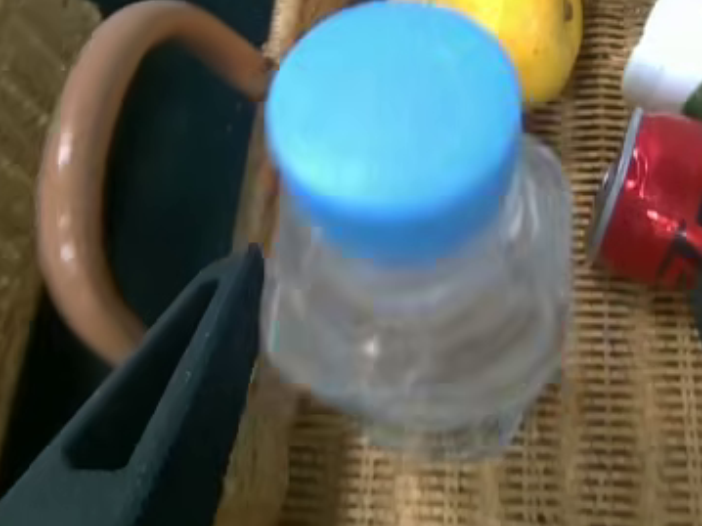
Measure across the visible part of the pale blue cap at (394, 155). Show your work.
True span ≈ 3.4 cm
Endpoints: (394, 2), (394, 263)
Apparent span = 263 − 2 = 261 px
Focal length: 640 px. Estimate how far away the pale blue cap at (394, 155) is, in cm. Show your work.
Depth = focal length × true span ÷ apparent span = 640 × 3.4 ÷ 261 = 8.3 cm
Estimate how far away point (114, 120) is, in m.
0.149
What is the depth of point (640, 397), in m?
0.240
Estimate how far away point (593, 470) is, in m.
0.231
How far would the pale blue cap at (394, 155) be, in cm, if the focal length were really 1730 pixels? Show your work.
Depth = focal length × true span ÷ apparent span = 1730 × 3.4 ÷ 261 = 22.5 cm
